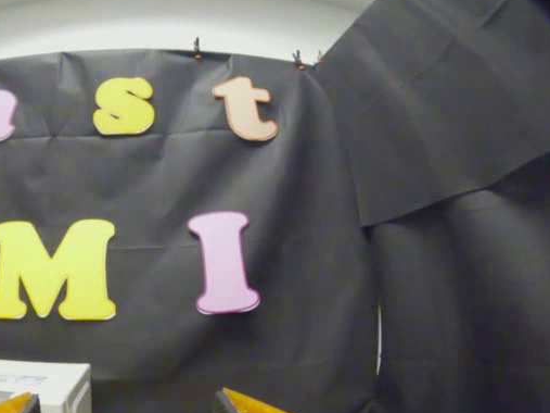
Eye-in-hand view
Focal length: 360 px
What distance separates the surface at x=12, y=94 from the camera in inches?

About 33.2 inches

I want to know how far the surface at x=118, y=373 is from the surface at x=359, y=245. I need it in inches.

About 32.0 inches

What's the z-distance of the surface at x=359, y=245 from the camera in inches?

About 42.6 inches

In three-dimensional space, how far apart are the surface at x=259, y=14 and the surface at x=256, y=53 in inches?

About 15.1 inches

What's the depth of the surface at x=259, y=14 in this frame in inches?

About 59.4 inches

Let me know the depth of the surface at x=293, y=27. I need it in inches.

About 61.6 inches

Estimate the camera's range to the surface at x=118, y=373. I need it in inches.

About 26.9 inches

